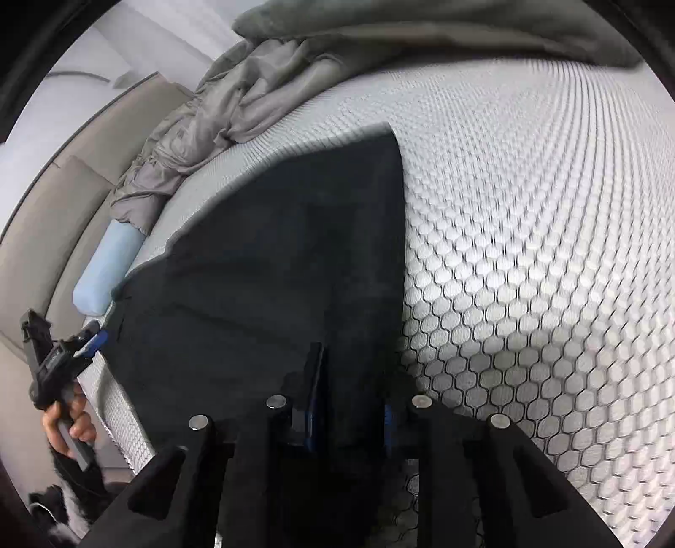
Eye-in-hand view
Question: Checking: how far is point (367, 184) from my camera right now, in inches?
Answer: 7.3

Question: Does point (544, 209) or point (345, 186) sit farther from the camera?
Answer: point (345, 186)

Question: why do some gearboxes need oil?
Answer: Oil reduces friction and wear between the gear teeth and helps carry heat away.

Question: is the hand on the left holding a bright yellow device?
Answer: No, the device is mostly black.

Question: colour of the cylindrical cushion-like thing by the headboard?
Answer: Light blue

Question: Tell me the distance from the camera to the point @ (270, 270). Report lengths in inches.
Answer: 7.2

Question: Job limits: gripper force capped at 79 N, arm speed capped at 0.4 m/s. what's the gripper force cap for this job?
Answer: 79 N

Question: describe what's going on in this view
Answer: A dark piece of fabric lies on a bed with a pale, honeycomb-textured surface, with a rumpled grey cover pushed to the far side. Black gripper jaws are at the bottom edge of the frame. On the left, a hand holds another black gripper device near the fabric's far corner.

